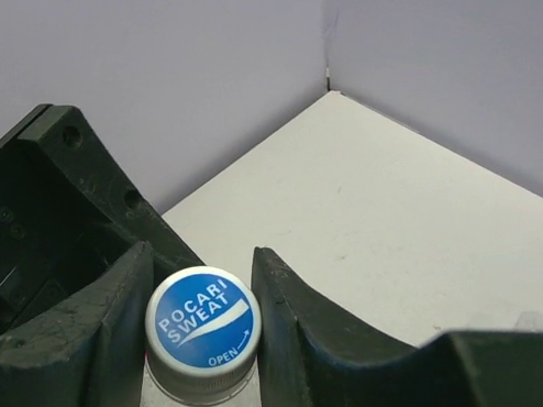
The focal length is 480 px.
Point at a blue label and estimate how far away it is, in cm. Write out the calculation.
Pixel: (202, 318)
Edge pixels: (155, 320), (253, 320)
Apparent size = 253 - 155 = 98 px
Real size ≈ 2.4 cm
Depth = focal length × real size / apparent size = 480 × 2.4 / 98 = 11.8 cm
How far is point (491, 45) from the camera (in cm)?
64.0
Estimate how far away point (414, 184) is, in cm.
78.7
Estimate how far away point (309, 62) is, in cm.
91.7
